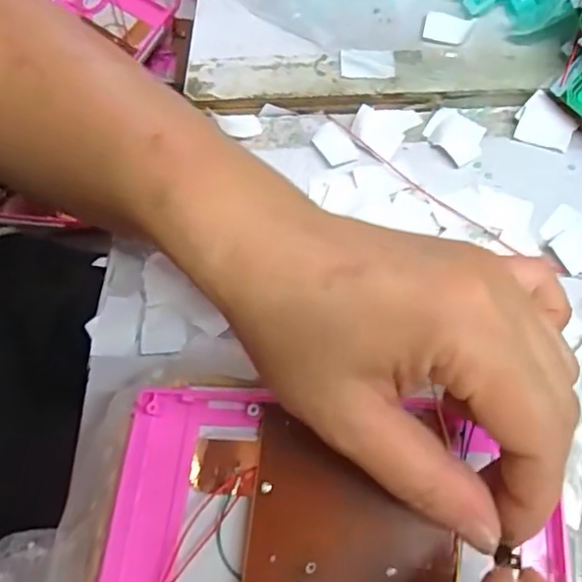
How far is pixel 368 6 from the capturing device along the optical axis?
0.335 m

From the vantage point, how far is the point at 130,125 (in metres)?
0.223

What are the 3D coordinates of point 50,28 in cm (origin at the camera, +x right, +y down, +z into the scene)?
(-9.9, -11.2, 25.9)

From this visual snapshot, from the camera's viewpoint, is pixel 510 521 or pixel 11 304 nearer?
pixel 510 521

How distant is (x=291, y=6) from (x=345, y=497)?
0.890ft

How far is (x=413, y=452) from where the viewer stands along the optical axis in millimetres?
170

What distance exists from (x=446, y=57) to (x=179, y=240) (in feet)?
0.663

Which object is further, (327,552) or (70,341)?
(70,341)

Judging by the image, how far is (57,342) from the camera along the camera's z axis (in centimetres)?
36.5

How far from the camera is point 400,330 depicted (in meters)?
0.157

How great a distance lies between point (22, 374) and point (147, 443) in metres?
0.129

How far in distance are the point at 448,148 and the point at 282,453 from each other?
0.585 feet

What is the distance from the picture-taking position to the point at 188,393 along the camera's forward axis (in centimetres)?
24.5

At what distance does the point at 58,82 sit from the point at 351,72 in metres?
0.151

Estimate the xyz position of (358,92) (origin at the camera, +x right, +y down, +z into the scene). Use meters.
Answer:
(0.038, -0.111, 0.318)

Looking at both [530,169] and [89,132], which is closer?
[89,132]

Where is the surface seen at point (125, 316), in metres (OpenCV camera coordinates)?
(-0.078, 0.011, 0.307)

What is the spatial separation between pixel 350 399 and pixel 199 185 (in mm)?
88

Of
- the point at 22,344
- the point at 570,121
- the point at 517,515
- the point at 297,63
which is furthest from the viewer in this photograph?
the point at 22,344

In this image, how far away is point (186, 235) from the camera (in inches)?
7.69

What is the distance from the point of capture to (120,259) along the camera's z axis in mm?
320

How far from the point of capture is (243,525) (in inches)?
9.49

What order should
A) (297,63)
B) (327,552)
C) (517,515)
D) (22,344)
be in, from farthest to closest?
(22,344), (297,63), (327,552), (517,515)
